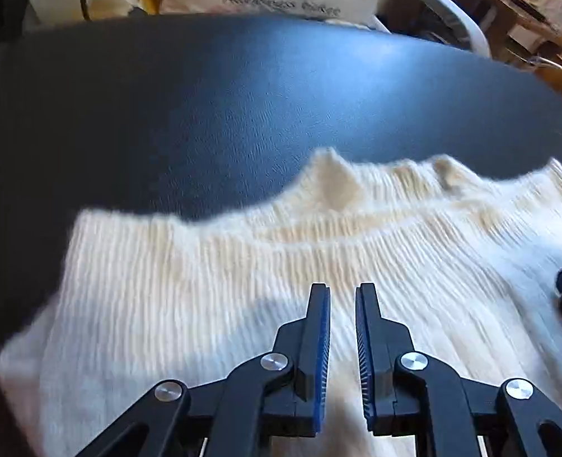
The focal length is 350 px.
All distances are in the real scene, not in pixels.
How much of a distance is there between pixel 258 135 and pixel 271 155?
0.063ft

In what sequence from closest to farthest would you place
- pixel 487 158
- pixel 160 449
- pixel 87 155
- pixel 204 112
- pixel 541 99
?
pixel 160 449, pixel 87 155, pixel 204 112, pixel 487 158, pixel 541 99

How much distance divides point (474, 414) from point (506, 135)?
325 mm

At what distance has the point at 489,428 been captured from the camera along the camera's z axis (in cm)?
5.9

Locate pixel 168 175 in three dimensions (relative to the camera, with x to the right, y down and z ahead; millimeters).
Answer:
(-64, -29, 188)

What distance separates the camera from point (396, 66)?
302 millimetres

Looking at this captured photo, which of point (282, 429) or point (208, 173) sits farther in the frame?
point (208, 173)

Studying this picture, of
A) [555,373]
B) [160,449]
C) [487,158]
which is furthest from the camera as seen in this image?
[487,158]

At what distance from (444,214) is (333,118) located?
0.350 feet

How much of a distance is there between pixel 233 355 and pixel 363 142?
0.170 meters

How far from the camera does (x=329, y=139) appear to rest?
22.5cm

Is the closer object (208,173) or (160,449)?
(160,449)

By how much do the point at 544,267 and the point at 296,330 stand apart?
0.184 metres

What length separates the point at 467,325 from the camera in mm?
140

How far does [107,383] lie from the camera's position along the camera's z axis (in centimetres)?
11.4

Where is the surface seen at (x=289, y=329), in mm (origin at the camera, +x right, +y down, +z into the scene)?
(2, 29, 95)

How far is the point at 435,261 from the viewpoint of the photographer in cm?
16.1

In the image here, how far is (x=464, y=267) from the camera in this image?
162mm

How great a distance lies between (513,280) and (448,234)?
0.161 ft

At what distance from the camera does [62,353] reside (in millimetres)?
115

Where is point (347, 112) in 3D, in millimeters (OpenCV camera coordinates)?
(49, -87, 246)

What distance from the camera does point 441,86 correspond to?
30.4cm

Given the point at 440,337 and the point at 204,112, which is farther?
the point at 204,112
